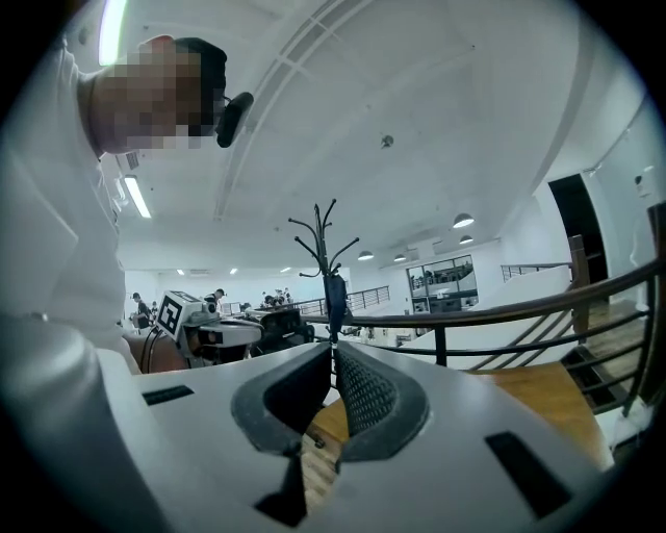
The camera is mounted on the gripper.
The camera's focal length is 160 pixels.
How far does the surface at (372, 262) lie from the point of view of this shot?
7.26m

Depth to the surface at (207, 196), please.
2.58m

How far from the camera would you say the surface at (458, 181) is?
3.11m

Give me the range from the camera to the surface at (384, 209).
4.35m

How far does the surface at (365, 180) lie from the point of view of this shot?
3.22m

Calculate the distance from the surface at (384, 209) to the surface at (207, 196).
4.46m

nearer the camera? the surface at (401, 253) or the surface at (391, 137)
the surface at (391, 137)

